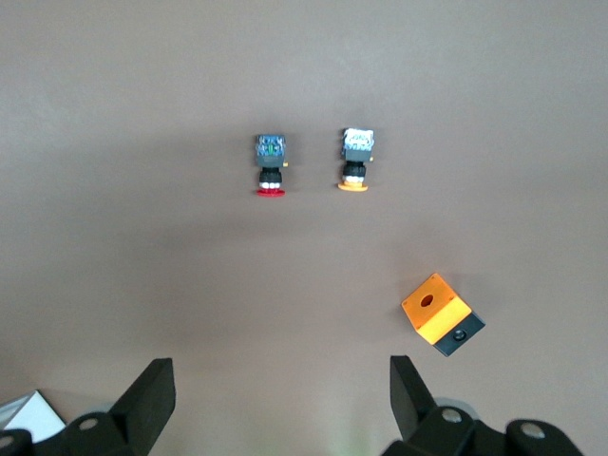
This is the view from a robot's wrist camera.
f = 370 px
Query: What is the depth value of the spot at x=422, y=424? Roughly is fine.
Result: 11 centimetres
Query: Where along the depth axis is the spot at x=234, y=136, counting from the camera? Roughly is fine.
Result: 47 centimetres
Query: If I'm looking through this camera, how far away is the spot at x=47, y=408? Roughly is fine.
Result: 58 centimetres
Query: What's the distance to the spot at x=578, y=126 from the camera position? Roughly is fine.
Result: 48 centimetres
Query: So how far away from us is the spot at x=48, y=267 in this picture? Roughly is fine.
Result: 52 centimetres
